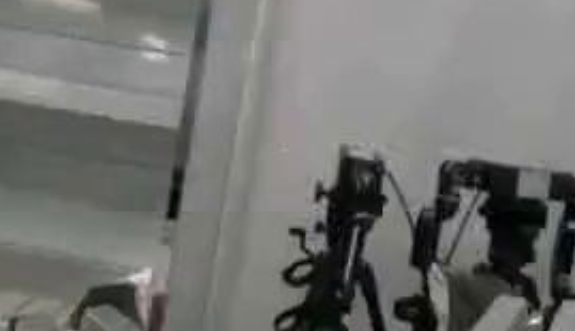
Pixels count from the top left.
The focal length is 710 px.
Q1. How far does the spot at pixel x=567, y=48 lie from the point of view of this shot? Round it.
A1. approximately 1.5 metres

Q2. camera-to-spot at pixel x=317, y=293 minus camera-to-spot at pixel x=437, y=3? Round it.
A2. approximately -0.4 metres

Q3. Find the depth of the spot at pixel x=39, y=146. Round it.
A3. approximately 1.4 metres

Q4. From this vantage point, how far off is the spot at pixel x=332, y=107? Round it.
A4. approximately 1.6 metres

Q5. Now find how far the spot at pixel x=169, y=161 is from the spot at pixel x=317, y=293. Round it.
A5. approximately 0.4 metres

